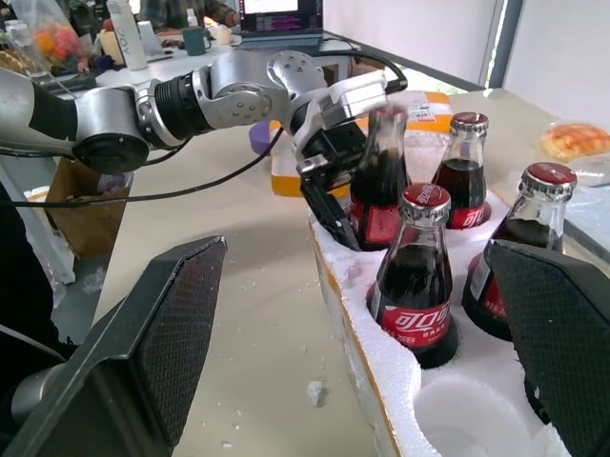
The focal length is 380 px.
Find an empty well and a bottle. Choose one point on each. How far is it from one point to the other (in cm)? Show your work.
Empty well: at (466, 419), depth ~ 21.0 cm
Bottle: at (414, 277), depth ~ 22.5 cm
Gap in the image plane ~ 8.2 cm
Depth gap = 22.5 - 21.0 = 1.5 cm
Straight-line distance = sqrt(gap in the image plane**2 + depth gap**2) = sqrt(8.2**2 + 1.5**2) = 8.3 cm
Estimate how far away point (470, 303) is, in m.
0.269
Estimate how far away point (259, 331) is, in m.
0.358
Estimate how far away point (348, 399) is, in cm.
29.9
